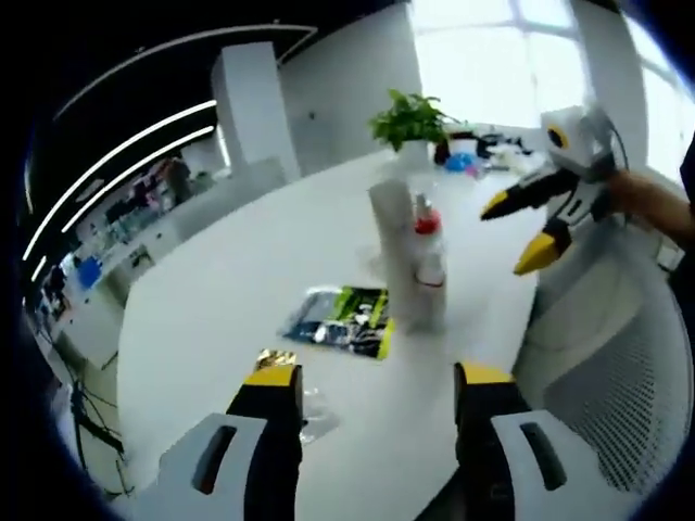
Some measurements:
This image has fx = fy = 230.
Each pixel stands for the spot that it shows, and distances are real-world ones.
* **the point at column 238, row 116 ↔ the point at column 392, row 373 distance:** 280.9 centimeters
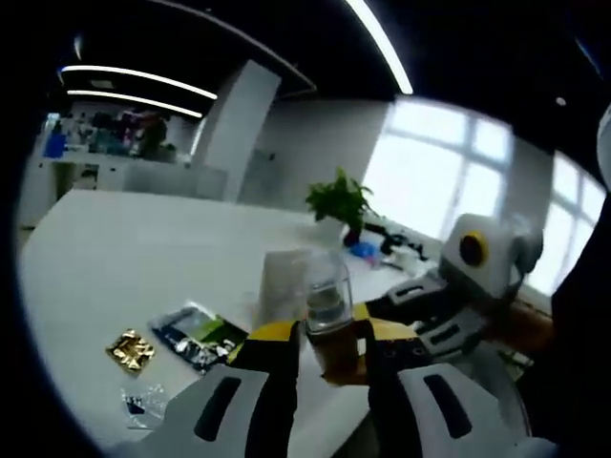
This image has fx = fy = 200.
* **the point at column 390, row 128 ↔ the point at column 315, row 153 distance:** 111.2 centimeters
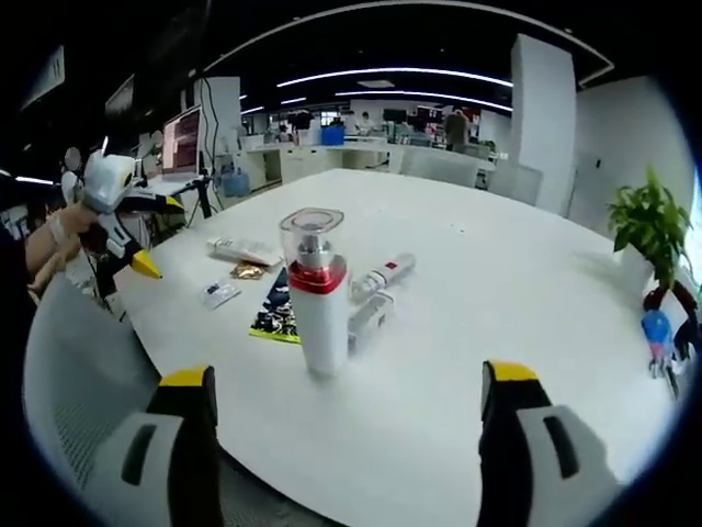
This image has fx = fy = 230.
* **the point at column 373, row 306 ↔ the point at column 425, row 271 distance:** 15.2 centimeters
